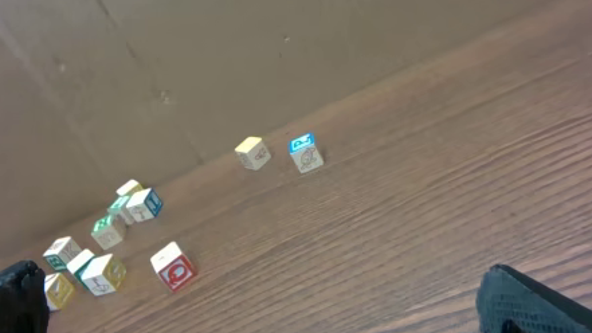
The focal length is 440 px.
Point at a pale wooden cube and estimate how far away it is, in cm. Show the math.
Pixel: (105, 273)
Edge pixels: (91, 261), (117, 288)
Span in pixels = sqrt((117 - 91)^2 + (288 - 261)^2) = 37 px
True span ≈ 4.2 cm
Depth = focal length * true span / span in pixels = 440 * 4.2 / 37 = 49.9 cm
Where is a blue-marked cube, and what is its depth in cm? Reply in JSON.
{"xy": [144, 203], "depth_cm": 57.0}
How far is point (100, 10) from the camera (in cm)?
57.1
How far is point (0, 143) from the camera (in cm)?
64.8
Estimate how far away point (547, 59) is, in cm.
46.6
